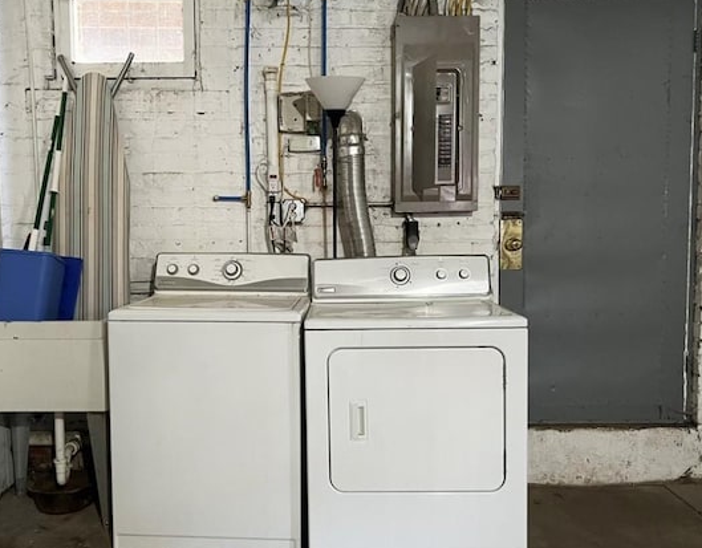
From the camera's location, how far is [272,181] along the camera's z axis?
3060mm

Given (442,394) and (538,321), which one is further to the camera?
(538,321)

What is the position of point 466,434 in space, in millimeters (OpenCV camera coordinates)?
(358, 498, 2280)

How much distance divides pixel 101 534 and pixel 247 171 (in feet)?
4.97

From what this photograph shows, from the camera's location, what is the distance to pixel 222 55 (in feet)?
10.0

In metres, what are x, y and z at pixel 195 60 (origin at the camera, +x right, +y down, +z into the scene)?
(-0.65, -0.89, 3.05)

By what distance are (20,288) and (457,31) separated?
76.6 inches

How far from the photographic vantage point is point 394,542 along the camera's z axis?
2.30m

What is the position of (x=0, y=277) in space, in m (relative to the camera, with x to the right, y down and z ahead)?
(-1.26, 0.01, 2.59)

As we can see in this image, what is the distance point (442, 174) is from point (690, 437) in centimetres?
155

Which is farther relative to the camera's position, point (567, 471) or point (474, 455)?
point (567, 471)

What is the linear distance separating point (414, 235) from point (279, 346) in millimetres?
945

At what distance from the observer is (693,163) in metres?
3.13

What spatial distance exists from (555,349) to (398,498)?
1191 mm

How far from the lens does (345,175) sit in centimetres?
294

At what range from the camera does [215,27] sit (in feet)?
9.97

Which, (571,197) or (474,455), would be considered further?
(571,197)

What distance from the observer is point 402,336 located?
2271 millimetres

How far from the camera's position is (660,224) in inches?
124

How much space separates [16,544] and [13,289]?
897 mm

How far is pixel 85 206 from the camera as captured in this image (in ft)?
9.59
